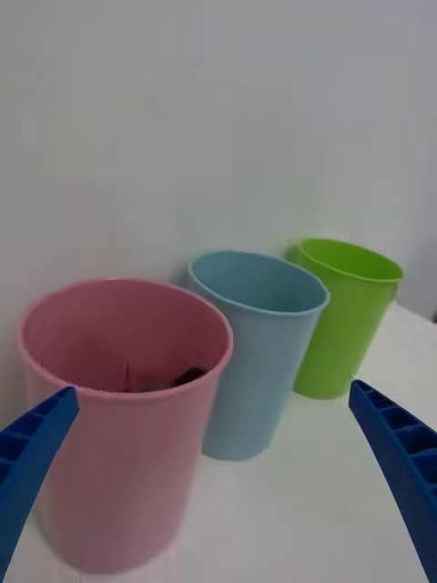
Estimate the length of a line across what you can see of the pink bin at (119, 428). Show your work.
Physical size ≈ 26.4 cm
Edge pixels: (117, 280), (151, 558)
Size in the image = sqrt((151 - 117)^2 + (558 - 280)^2) = 280 px
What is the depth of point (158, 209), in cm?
39.2
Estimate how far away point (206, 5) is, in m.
0.336
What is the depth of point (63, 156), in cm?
30.8
